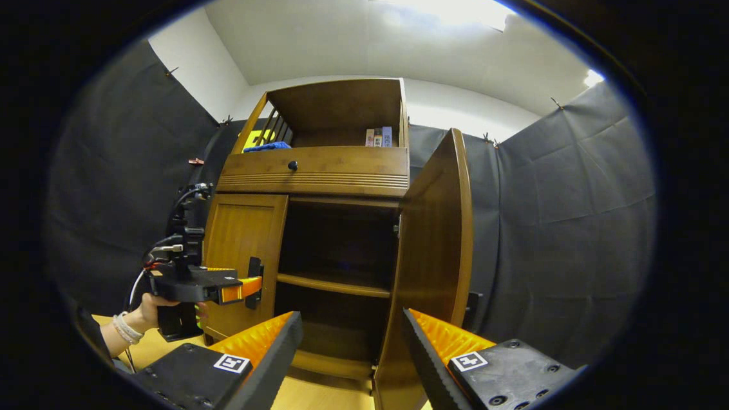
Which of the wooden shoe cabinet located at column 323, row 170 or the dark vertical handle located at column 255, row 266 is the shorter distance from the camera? the dark vertical handle
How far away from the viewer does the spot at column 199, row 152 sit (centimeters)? about 103.9 centimetres
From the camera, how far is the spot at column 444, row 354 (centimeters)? about 6.9 centimetres
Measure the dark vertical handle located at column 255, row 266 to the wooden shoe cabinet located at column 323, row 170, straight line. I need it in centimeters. about 31.4 centimetres
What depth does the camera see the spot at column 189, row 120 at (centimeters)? about 86.7 centimetres
